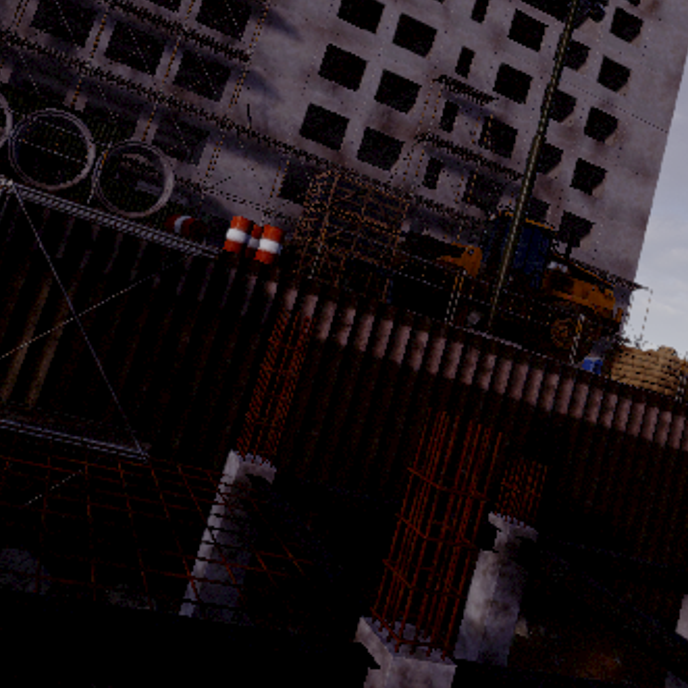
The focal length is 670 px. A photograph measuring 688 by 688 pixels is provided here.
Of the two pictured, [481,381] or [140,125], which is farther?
[140,125]

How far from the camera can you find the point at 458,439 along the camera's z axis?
17255 mm

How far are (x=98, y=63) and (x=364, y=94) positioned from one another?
16081 mm

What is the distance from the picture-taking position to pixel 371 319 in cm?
1576

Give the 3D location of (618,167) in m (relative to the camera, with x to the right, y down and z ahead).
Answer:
(19.98, -13.03, 48.16)

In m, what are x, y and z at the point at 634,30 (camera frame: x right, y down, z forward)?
(22.48, -24.18, 48.98)

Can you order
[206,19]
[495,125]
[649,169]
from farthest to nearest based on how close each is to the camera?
[649,169]
[495,125]
[206,19]

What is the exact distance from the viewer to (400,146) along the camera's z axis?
43.0 meters

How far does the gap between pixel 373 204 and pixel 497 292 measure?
4192mm

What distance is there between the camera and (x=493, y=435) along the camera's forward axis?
1752cm

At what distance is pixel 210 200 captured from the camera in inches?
1465

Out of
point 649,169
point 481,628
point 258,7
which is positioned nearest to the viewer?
point 481,628

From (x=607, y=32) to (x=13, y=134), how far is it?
153 ft

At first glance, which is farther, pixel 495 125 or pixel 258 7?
pixel 495 125

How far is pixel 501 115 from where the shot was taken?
144 ft

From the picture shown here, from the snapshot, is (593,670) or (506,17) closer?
(593,670)

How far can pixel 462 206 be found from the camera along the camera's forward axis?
143ft

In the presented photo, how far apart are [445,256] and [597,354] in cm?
3265

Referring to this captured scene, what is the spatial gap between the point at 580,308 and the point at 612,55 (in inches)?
1382

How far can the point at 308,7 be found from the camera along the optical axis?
37696 mm

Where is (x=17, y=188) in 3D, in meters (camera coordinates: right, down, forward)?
(-6.25, -2.97, 12.06)

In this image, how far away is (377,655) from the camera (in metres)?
5.96

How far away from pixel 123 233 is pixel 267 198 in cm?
2593
